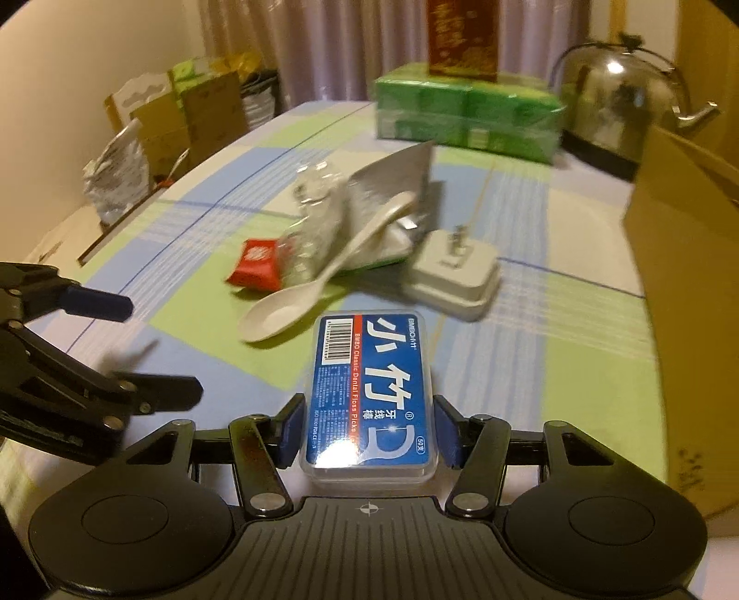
* **the blue dental floss box at column 369, row 393 depth from viewpoint:** 11.6 cm
* **the point at column 199, row 541/the point at column 549, row 56 farther from lens:** the point at column 549, row 56
* **estimated depth of the point at column 242, row 190:** 37.0 cm
* **range to the point at column 560, row 243:** 27.8 cm
* **farther from camera (the point at column 233, row 209 vs the point at column 600, row 306):** the point at column 233, row 209
* **range the point at column 560, row 243 to the point at column 508, row 111:** 21.3 cm
* **the point at column 508, row 111 z distance from camera:** 35.8 cm
